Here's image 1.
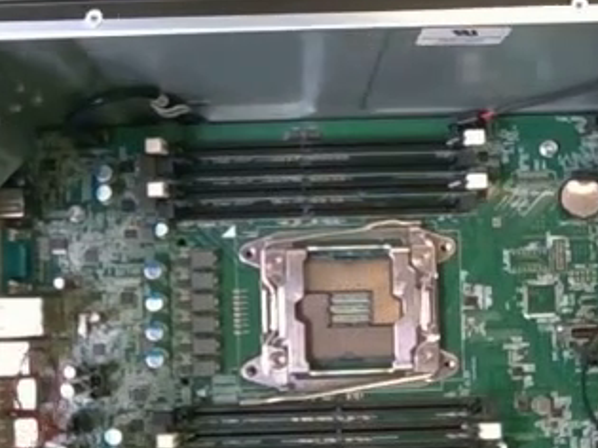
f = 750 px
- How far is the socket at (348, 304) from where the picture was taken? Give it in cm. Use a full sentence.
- The distance from the camera to the socket at (348, 304) is 35.4 cm.
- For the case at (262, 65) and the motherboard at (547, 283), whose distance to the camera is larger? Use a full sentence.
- In terms of distance to the camera, between the case at (262, 65) and the motherboard at (547, 283) the larger belongs to the motherboard.
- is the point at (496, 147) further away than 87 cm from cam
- no
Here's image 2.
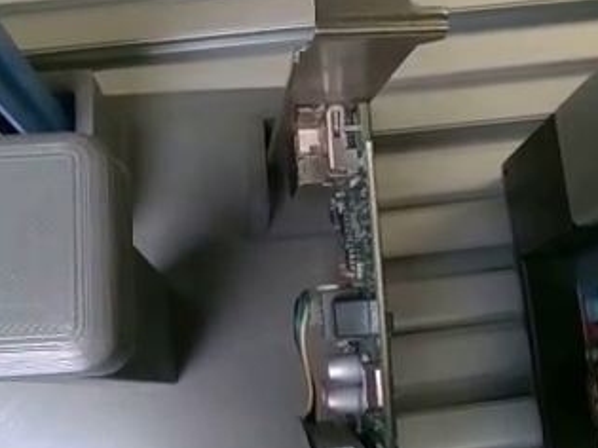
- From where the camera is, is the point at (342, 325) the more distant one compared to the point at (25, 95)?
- no
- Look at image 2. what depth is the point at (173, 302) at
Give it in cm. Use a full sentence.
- From the lens, the point at (173, 302) is about 22.4 cm away.
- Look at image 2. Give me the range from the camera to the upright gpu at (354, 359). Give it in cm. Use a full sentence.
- The camera is separated from the upright gpu at (354, 359) by 14.5 cm.
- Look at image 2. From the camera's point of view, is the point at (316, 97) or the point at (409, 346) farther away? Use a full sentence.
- When the point at (409, 346) and the point at (316, 97) are compared by camera distance, the farther is the point at (409, 346).
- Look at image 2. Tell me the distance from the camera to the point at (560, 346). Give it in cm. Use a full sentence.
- From where the picture was taken, the point at (560, 346) is about 21.2 cm away.
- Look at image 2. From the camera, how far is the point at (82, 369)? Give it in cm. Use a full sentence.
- Relative to the camera, the point at (82, 369) sits at a depth of 8.6 cm.
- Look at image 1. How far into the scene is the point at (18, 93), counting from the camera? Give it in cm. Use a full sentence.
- The depth of the point at (18, 93) is 29.0 cm.
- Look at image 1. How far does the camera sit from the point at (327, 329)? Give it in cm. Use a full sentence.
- The point at (327, 329) sits 35.2 cm from the camera.
